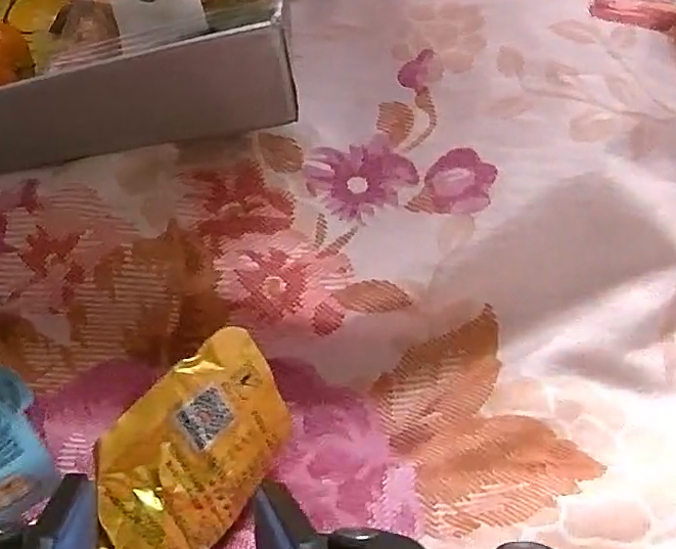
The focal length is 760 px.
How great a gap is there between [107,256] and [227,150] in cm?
5.2

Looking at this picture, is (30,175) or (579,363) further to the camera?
(30,175)

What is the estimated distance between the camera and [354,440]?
0.21 meters

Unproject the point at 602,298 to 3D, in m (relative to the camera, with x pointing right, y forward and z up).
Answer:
(0.079, 0.216, -0.006)

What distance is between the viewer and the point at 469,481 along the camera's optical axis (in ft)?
0.63

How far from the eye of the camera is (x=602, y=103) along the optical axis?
22.4 centimetres

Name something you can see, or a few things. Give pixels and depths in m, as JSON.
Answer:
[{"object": "gold snack packet", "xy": [185, 462], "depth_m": 0.149}, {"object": "bedspread", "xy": [628, 226], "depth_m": 0.216}]

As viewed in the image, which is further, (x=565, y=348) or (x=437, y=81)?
(x=437, y=81)

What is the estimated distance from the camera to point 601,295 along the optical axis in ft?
0.71

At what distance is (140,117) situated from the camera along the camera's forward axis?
8.65 inches

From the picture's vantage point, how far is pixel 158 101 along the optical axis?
0.705 feet

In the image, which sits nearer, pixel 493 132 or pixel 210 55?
pixel 210 55

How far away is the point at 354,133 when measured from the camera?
24.7 centimetres

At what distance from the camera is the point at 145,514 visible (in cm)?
14.2

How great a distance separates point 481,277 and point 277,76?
0.08 metres

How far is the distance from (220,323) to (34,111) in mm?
84

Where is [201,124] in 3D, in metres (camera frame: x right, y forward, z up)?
(-0.040, 0.225, 0.046)

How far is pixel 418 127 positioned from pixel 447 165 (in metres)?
0.02
